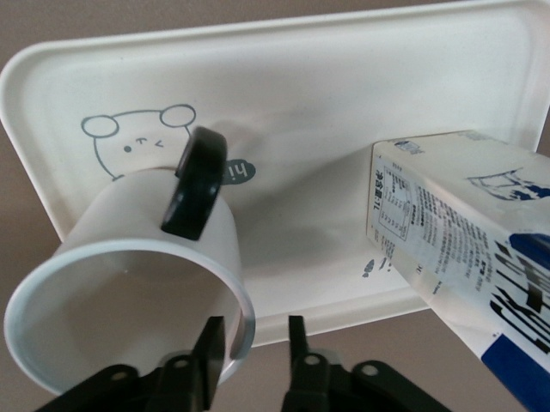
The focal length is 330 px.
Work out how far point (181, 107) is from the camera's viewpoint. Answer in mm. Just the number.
179

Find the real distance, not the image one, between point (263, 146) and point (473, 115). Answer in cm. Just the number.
13.7

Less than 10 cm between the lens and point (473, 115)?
no

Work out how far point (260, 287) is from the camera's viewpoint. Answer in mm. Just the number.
246

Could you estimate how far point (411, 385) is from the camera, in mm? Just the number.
101

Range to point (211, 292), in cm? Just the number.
21.2

